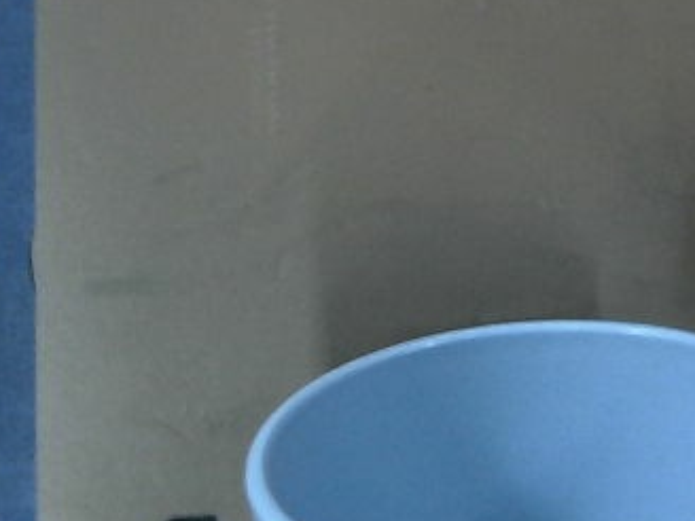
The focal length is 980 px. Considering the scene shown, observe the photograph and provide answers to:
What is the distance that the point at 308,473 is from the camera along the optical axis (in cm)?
16.5

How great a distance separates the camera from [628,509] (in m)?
0.17

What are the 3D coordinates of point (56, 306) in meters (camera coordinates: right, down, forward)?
(-0.050, 0.008, 0.175)

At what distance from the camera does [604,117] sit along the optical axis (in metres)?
0.17

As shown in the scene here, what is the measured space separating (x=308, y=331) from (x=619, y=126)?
65mm

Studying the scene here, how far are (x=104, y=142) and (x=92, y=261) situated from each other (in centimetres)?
2.0

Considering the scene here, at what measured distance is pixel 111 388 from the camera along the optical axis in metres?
0.18

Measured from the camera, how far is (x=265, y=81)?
0.551 ft

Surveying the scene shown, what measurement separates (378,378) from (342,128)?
0.04 metres

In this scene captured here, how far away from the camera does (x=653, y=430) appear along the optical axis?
0.17 m

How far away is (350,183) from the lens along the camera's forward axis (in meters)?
0.17

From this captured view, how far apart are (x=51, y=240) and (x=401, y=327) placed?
0.06m

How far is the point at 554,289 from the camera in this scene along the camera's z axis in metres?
0.17

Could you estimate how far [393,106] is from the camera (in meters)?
0.17

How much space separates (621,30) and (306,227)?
0.06 m

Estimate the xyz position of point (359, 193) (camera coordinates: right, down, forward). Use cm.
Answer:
(0.2, -1.2, 17.0)

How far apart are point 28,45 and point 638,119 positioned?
0.343ft

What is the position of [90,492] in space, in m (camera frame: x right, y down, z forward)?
(-0.044, 0.040, 0.180)
